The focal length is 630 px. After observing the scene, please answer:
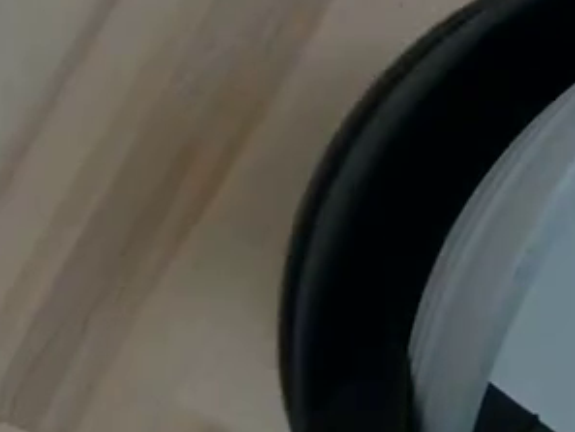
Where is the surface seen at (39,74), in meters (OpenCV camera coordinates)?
(-0.064, -0.036, 0.176)

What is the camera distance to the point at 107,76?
178 millimetres

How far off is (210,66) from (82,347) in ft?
0.290

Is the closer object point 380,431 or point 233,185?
point 380,431

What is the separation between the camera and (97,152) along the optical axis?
0.180 metres

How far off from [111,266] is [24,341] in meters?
0.032

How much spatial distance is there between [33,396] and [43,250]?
43 mm

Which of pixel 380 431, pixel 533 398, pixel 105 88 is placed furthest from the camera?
pixel 105 88

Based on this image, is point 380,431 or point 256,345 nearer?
point 380,431

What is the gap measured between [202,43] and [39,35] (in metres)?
0.041

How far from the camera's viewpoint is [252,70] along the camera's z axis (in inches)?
7.21

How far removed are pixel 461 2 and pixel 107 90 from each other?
0.105 meters

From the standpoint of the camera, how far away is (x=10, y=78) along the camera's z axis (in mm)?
175

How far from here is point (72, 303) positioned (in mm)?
185

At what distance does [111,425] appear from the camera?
0.192 m

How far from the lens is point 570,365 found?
114 mm

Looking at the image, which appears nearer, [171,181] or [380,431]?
[380,431]

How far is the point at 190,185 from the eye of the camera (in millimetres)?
185

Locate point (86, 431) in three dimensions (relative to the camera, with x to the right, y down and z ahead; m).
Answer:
(-0.060, 0.065, 0.191)

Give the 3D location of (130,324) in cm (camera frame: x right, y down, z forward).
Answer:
(-4.5, 3.2, 18.8)

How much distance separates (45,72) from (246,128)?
0.054 meters

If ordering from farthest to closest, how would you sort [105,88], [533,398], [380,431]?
1. [105,88]
2. [533,398]
3. [380,431]

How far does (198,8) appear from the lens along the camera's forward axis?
0.588 feet
